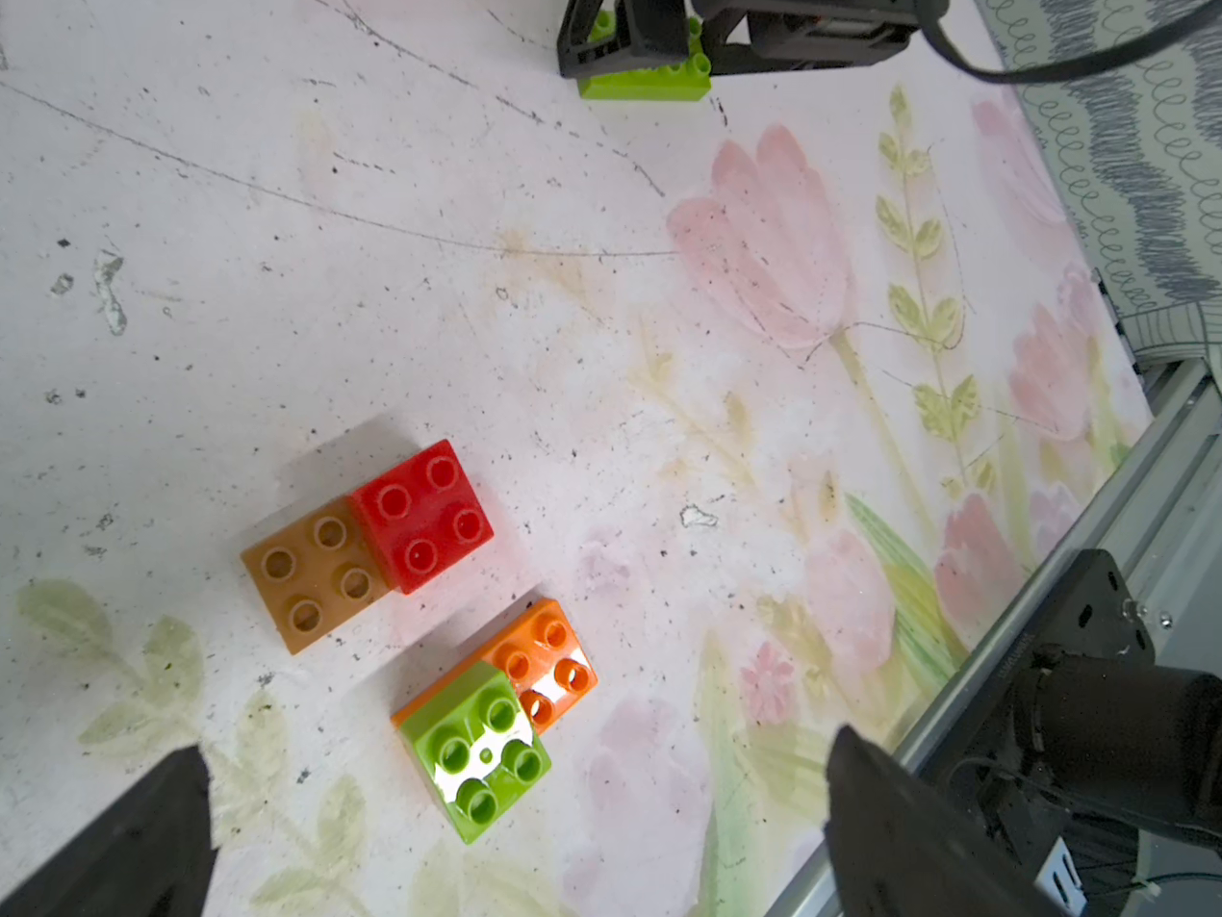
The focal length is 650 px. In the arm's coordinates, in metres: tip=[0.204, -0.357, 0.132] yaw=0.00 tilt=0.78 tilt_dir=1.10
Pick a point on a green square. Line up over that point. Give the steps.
Green square: at (474, 740)
Where the gripper would land: (364, 671)
Gap right in the picture ≈ 0.026 m
Gap up in the picture ≈ -0.016 m
Picture right, in the arm's axes = (cos(yaw), sin(yaw)) = (cos(0.00), sin(0.00)) = (1.000, 0.000)
Picture up, in the arm's axes = (-sin(yaw), cos(yaw)) = (0.000, 1.000)
Move = gap right · picture right + gap up · picture up = 0.026 · (1.000, 0.000) + (-0.016) · (0.000, 1.000) = (0.026, -0.016) m
New position = tip + move = (0.204, -0.357) + (0.026, -0.016) = (0.230, -0.373) m
Distance to move = √(0.026² + (-0.016)²) = 0.031 m
Lined up before the move (within 0.02 m)? 0.031 ≥ 0.02, so no
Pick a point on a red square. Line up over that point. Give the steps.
Red square: at (423, 520)
Where the gripper would land: (364, 671)
Gap right in the picture ≈ 0.010 m
Gap up in the picture ≈ 0.042 m
Picture right, in the arm's axes = (cos(yaw), sin(yaw)) = (cos(0.00), sin(0.00)) = (1.000, 0.000)
Picture up, in the arm's axes = (-sin(yaw), cos(yaw)) = (0.000, 1.000)
Move = gap right · picture right + gap up · picture up = 0.010 · (1.000, 0.000) + 0.042 · (0.000, 1.000) = (0.010, 0.042) m
New position = tip + move = (0.204, -0.357) + (0.010, 0.042) = (0.214, -0.315) m
Distance to move = √(0.010² + 0.042²) = 0.043 m
Lined up before the move (within 0.02 m)? 0.043 ≥ 0.02, so no
